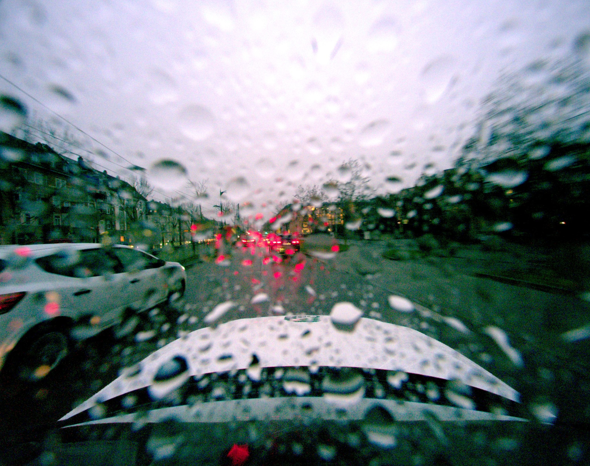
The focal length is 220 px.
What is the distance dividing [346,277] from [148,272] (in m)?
5.71

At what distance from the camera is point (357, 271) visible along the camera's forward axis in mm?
8667

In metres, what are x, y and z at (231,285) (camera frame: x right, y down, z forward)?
(-2.09, 1.65, 6.83)

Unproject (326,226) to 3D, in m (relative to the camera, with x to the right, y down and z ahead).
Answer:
(7.89, -1.56, 63.53)

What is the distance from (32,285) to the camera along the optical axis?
2.40 m

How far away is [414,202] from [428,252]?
12517 mm

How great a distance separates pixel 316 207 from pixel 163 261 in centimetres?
2936

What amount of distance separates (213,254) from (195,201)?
185 inches

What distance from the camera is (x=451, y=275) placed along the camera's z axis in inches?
269

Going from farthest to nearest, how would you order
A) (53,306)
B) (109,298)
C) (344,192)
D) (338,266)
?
(344,192), (338,266), (109,298), (53,306)

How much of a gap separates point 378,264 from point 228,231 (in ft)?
84.2

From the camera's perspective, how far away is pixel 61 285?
2.65 m

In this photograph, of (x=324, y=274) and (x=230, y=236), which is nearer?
(x=324, y=274)

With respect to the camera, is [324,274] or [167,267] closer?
[167,267]

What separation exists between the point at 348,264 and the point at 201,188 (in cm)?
1324

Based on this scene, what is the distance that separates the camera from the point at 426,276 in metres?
7.01

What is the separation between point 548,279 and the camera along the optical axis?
5426 millimetres

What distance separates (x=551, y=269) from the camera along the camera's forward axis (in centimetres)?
596

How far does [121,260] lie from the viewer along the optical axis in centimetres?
368

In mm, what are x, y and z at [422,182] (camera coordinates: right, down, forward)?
(12524, -4897, 22393)

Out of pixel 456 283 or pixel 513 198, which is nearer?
pixel 456 283

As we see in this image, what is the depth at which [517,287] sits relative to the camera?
5.33 m

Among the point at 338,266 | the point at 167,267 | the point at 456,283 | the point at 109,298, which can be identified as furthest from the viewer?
the point at 338,266
